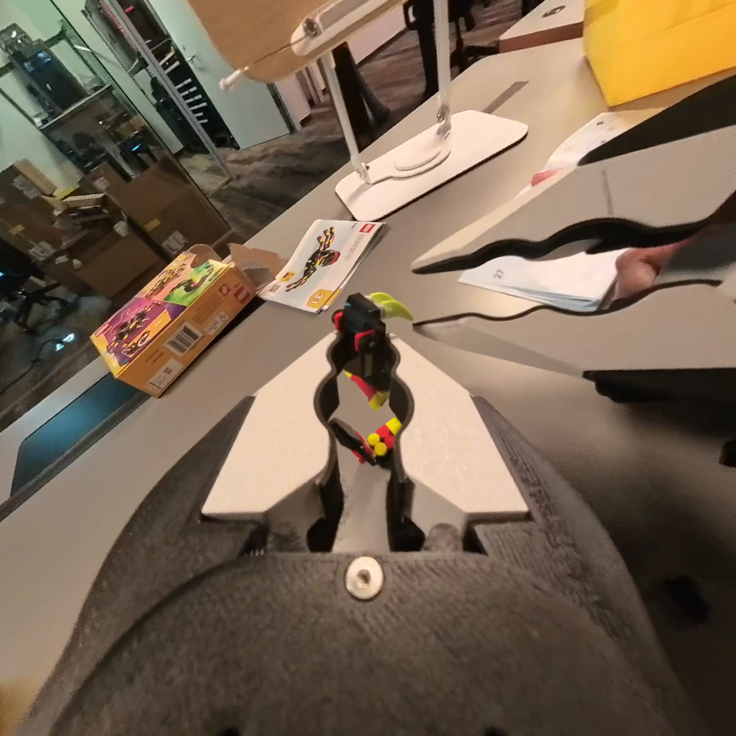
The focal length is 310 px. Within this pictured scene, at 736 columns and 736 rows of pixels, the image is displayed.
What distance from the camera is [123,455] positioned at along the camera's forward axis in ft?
0.97

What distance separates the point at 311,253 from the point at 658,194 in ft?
1.08

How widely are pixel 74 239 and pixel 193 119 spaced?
1788 mm

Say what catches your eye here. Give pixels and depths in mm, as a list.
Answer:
- grey table (207,402): 295 mm
- booklet (326,266): 347 mm
- orange box (171,322): 313 mm
- yellow bin (653,43): 283 mm
- loose sheet (538,278): 230 mm

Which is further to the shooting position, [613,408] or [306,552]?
[613,408]

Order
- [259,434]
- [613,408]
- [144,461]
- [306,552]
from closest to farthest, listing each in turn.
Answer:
1. [306,552]
2. [259,434]
3. [613,408]
4. [144,461]

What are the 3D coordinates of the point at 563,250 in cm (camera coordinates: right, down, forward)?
(8.6, -5.2, 13.6)

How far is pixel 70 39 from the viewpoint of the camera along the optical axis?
141.96 inches

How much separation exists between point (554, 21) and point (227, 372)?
753mm

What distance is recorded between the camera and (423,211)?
0.35m

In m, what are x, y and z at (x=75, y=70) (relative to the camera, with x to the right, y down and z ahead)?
(-3.569, -3.630, 3.771)

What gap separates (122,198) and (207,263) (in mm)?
2439

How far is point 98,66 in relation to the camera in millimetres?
3789

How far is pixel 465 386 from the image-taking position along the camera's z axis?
20.8 cm

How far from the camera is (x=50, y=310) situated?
3.12 metres

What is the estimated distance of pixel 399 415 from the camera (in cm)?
10.7

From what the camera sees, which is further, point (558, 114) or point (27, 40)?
point (27, 40)

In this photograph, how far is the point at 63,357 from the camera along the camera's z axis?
2339 mm
